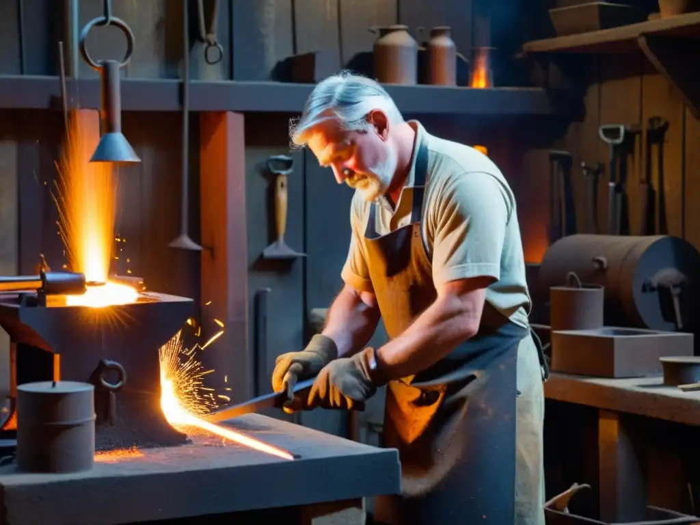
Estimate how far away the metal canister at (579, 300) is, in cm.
450.0
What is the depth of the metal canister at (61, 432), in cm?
252.1
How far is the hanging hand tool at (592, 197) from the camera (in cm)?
519.9
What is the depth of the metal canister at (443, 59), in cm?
507.0
